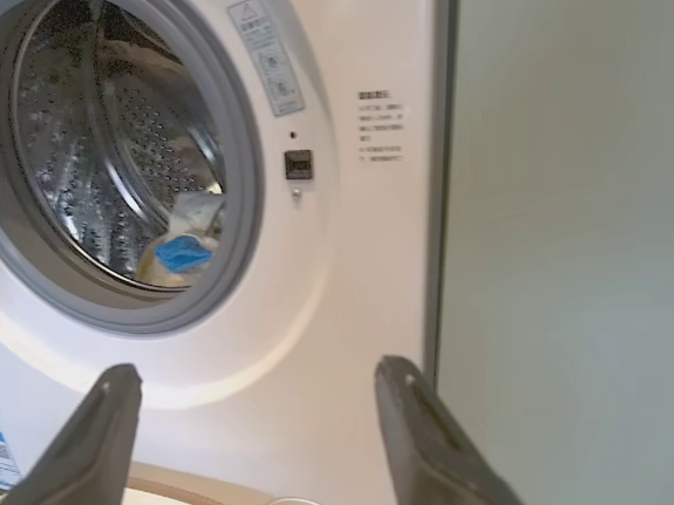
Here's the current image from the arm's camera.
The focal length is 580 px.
[request] Tell me the distance between the camera and pixel (x=565, y=198). No need to be exact. Tell me briefly.
[reply] Maybe 38cm.
[request] Which is farther away in this picture, pixel (x=290, y=376) or pixel (x=672, y=355)? Tell me briefly.
[reply] Pixel (x=290, y=376) sits farther back.
[request] I'd like the distance from the camera to pixel (x=401, y=19). No need to be exact. Tell me briefly.
[reply] Somewhere near 35cm.
[request] What depth does the camera see pixel (x=249, y=311) at? No need to be exact. Tell me briefly.
[reply] I'd say 49cm.
[request] What's the depth to pixel (x=440, y=77)? No need to be exact. Tell me briefly.
[reply] The depth is 37cm.
[request] Length of the straight line joining pixel (x=249, y=311) and pixel (x=672, y=355)? No need to be exact. Tell me briefly.
[reply] That's roughly 31cm.
